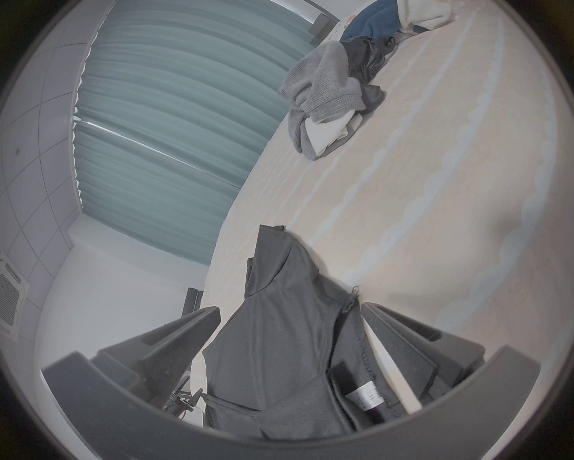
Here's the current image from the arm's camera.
Question: Does the spot at pixel (183, 215) fall at a range of less than 120 centimetres from the camera?
Options: No | Yes
Answer: No

Question: Quick one: the spot at pixel (188, 189) or the spot at pixel (184, 323), which is farther out from the camera?
Options: the spot at pixel (184, 323) | the spot at pixel (188, 189)
Answer: the spot at pixel (188, 189)

Question: Next, the distance between the spot at pixel (184, 323) and the spot at pixel (307, 271).
Options: 26.9 centimetres | 14.0 centimetres | 7.3 centimetres | 3.8 centimetres
Answer: 14.0 centimetres

Question: From where the camera stands, is the spot at pixel (307, 271) or the spot at pixel (196, 136) closer?
Options: the spot at pixel (307, 271) | the spot at pixel (196, 136)
Answer: the spot at pixel (307, 271)

